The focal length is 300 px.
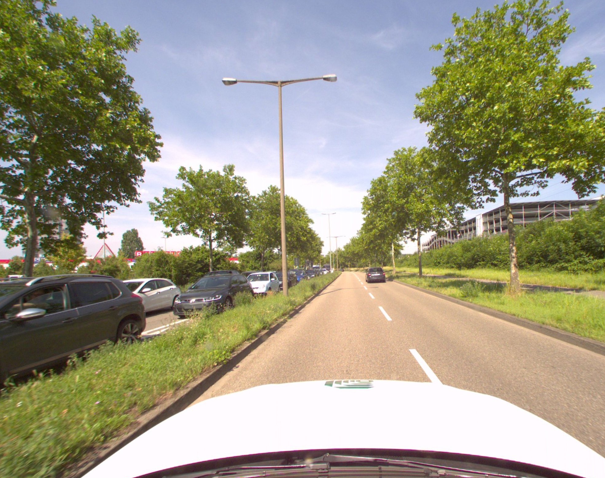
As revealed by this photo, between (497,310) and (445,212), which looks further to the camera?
(445,212)

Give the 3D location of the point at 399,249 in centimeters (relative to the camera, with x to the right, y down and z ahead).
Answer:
(1891, 205, 5561)

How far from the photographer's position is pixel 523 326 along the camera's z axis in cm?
610

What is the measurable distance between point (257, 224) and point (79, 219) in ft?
86.1

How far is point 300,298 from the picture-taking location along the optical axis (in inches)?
465

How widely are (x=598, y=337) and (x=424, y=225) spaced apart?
19.5m

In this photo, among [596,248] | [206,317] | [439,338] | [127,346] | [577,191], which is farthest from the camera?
[596,248]

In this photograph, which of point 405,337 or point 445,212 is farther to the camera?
point 445,212

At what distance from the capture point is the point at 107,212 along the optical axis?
16276mm

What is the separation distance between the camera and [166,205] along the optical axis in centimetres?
2586

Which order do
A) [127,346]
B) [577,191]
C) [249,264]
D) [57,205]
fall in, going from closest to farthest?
[127,346], [577,191], [57,205], [249,264]

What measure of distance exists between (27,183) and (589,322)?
17410 millimetres

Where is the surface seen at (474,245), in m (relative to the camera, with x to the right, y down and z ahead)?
(26.27, 0.95, 42.27)

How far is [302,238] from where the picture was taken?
52.3m

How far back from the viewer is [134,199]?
16.4 meters

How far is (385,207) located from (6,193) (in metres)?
20.9

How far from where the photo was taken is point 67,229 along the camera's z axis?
51.1ft

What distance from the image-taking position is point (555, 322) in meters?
5.52

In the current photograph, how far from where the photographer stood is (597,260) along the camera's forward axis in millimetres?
16855

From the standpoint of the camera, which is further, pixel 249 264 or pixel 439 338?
pixel 249 264

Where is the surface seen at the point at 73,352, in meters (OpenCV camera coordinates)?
(-2.98, 1.50, 4.31)

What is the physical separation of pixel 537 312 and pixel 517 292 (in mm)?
3696

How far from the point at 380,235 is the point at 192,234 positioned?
86.7 ft
